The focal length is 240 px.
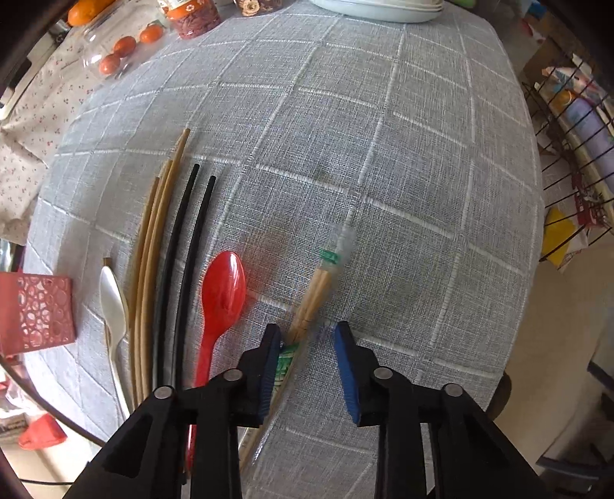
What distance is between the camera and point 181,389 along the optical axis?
12.4 centimetres

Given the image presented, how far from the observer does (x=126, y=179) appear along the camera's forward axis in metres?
0.136

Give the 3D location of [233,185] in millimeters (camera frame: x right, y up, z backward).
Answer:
(-44, 49, -127)

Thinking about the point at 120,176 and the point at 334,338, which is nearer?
the point at 334,338

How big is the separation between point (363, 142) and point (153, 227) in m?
0.142

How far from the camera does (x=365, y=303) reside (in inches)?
4.66

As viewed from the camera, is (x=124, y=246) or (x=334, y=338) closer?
(x=334, y=338)

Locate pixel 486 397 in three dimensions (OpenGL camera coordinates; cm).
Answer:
(11.8, -8.4, -10.6)

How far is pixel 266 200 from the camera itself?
0.125m

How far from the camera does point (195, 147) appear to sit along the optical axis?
131 mm

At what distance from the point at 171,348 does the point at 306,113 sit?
0.172m

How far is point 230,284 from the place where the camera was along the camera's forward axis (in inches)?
4.54

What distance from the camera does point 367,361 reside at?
0.281 ft

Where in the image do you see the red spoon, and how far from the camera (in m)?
(222, 291), 0.116 m

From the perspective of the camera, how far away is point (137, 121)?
0.457 feet

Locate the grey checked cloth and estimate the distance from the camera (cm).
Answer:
(383, 153), 12.1 cm

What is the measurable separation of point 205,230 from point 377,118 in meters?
0.127

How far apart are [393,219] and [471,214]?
0.053 metres
